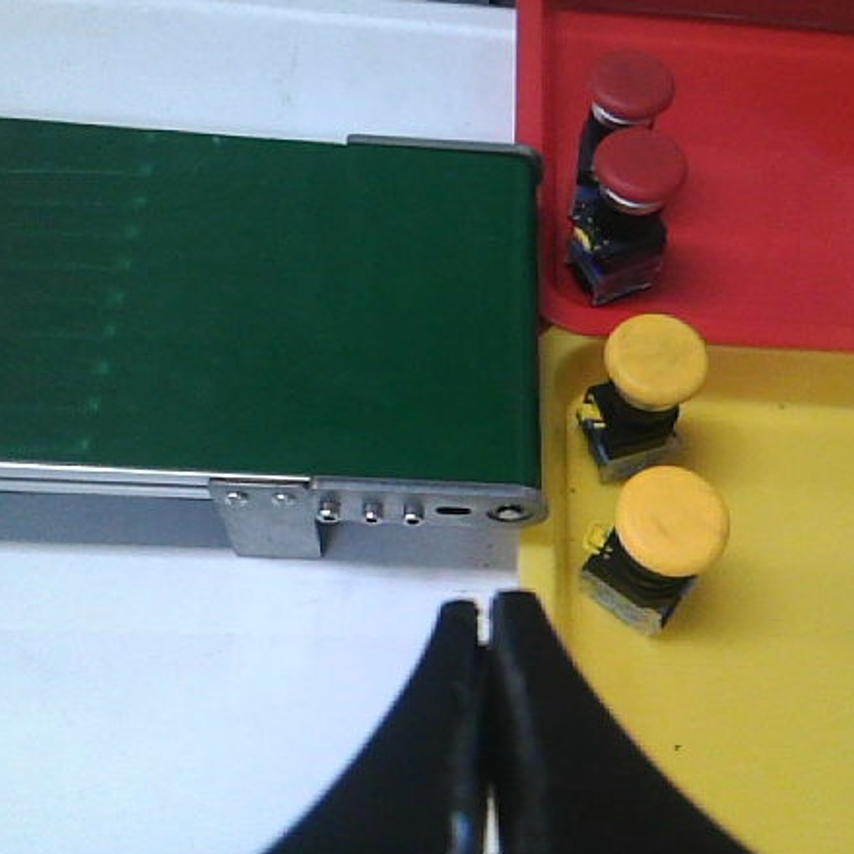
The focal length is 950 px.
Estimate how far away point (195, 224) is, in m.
0.365
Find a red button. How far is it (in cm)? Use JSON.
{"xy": [629, 82], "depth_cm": 40.8}
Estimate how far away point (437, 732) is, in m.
0.082
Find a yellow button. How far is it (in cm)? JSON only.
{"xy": [672, 521], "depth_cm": 31.4}
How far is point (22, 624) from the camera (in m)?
0.357
